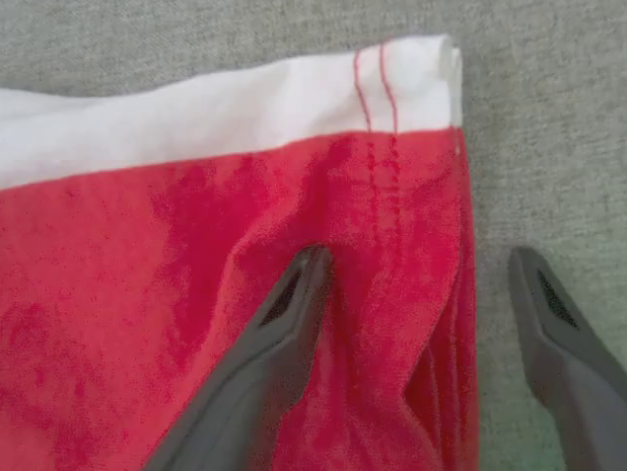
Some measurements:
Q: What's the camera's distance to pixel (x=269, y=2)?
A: Roughly 4.7 in from the viewpoint.
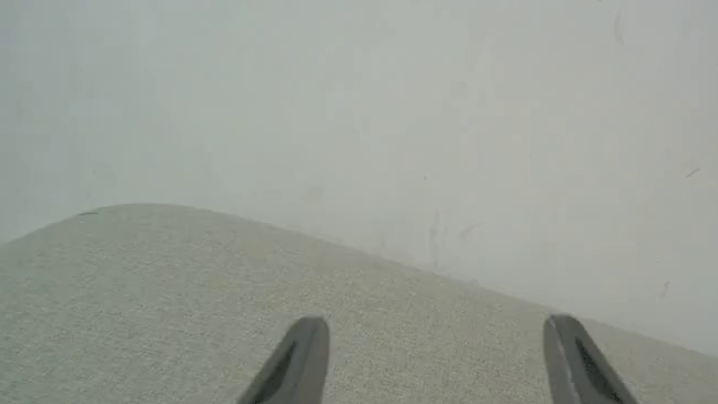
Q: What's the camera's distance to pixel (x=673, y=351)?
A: Roughly 15.5 in from the viewpoint.
